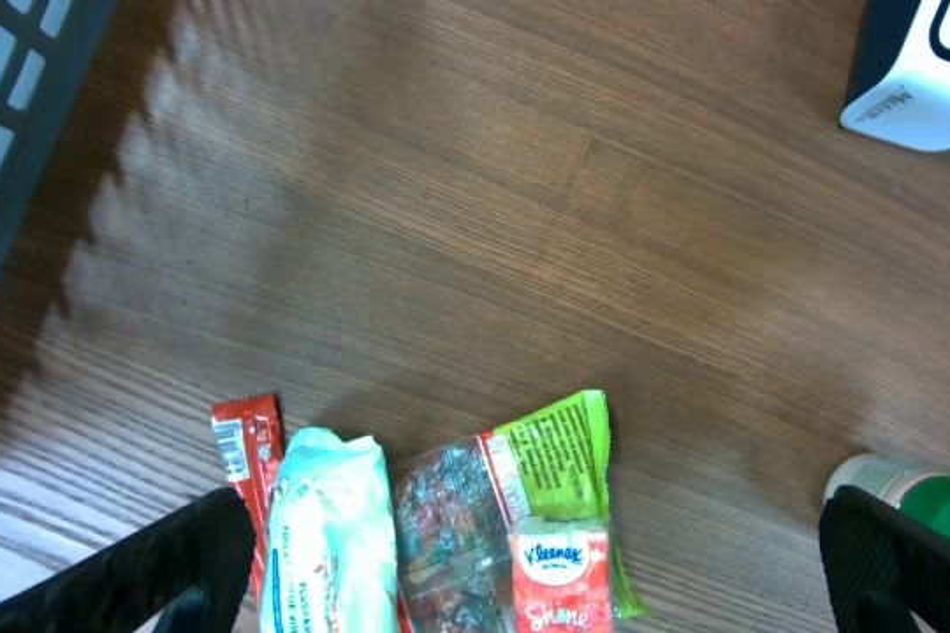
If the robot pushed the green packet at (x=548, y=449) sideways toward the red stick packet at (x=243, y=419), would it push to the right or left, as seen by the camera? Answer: left
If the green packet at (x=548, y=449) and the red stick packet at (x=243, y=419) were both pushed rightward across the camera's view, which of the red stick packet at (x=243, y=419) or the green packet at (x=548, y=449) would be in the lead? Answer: the green packet
